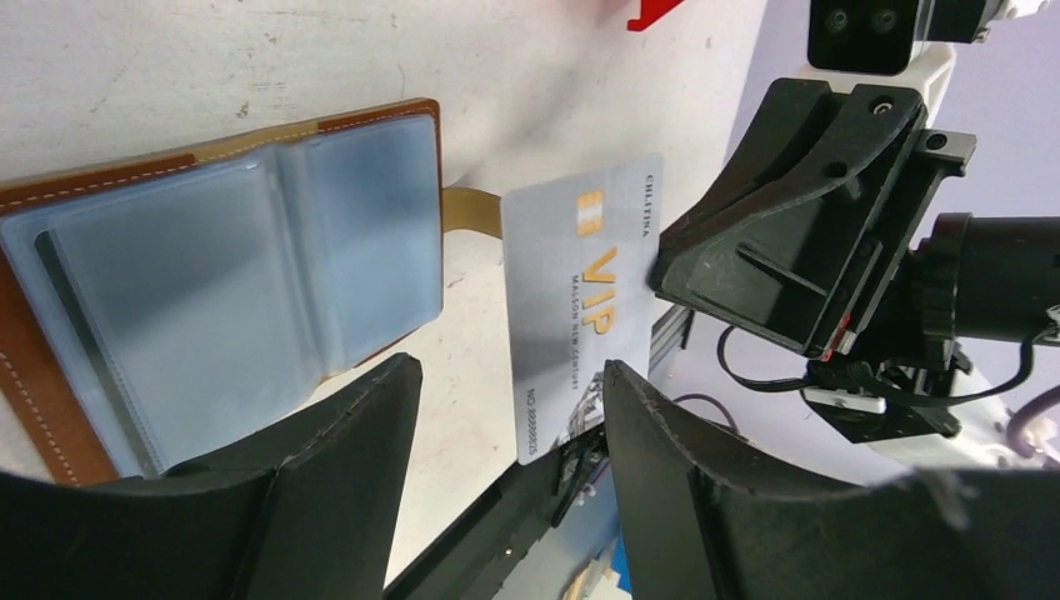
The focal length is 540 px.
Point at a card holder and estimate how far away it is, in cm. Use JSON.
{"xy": [223, 280], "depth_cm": 16.3}
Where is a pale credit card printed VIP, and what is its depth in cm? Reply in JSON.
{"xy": [579, 221], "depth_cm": 13.9}
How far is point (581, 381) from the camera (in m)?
0.165
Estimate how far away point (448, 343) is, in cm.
29.9
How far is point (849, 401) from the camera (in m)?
0.296
